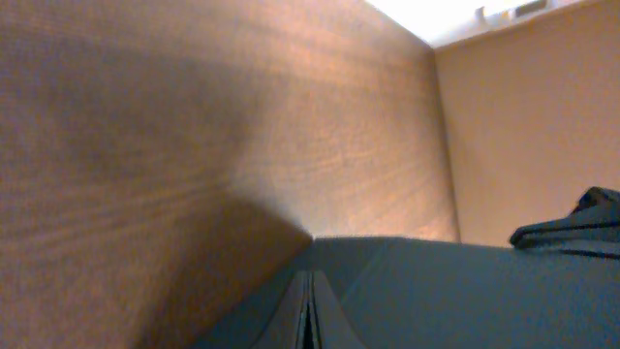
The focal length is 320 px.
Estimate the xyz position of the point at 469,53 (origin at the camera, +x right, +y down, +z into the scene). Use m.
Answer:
(0.416, -0.318, 0.818)

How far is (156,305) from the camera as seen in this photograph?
17.9 centimetres

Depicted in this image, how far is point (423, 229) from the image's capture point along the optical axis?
608mm

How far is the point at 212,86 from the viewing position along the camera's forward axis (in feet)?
0.749

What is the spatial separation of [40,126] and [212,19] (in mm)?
141

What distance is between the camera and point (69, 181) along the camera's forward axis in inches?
5.95

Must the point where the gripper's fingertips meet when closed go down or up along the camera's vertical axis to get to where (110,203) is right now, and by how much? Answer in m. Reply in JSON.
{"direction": "up", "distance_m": 0.019}

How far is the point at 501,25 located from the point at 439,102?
0.217 meters

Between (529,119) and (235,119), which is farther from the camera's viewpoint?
(529,119)

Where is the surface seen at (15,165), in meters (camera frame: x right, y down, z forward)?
(-0.129, -0.004, 0.136)

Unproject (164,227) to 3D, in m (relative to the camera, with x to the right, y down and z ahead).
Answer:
(-0.088, 0.031, 0.187)

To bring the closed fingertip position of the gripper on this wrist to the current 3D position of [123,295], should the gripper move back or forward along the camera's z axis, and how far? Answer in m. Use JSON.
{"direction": "forward", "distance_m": 0.070}

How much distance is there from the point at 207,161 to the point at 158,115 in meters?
0.043

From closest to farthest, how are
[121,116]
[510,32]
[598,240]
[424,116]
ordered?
[121,116]
[598,240]
[424,116]
[510,32]

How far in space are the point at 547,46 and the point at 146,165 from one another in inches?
35.14

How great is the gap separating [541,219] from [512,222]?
0.211 feet

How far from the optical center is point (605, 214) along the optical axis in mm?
216

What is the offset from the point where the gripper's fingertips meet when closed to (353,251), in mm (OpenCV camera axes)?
(35, 28, 159)

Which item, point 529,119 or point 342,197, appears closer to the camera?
point 342,197

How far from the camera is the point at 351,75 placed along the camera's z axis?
42.0 cm

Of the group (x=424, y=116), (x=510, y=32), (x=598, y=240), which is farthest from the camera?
(x=510, y=32)

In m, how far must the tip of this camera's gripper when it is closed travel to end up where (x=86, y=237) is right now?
0.125

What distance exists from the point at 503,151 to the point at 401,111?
437 millimetres

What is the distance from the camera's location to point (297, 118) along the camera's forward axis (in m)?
0.310

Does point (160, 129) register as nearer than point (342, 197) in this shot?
Yes

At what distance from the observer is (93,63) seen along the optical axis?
0.165 m

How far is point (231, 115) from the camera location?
0.239 metres
